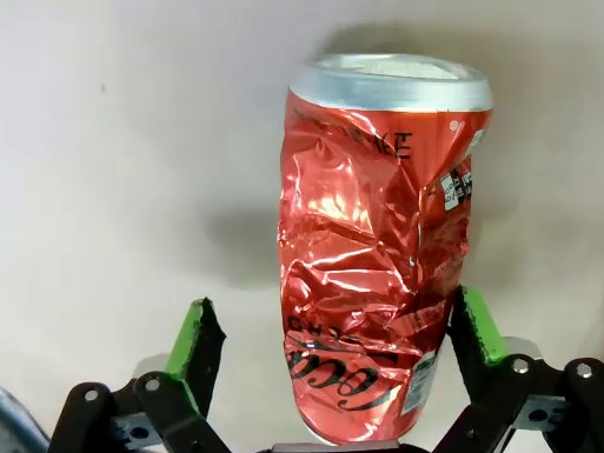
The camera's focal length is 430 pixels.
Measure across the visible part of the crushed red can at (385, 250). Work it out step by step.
Actual size ≈ 5.2 cm
Edge pixels: (278, 232), (461, 263)
Size in the image = √((461 - 278)² + (263 - 232)²) = 186 px
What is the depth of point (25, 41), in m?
0.134
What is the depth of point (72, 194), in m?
0.164
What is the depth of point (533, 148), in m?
0.126
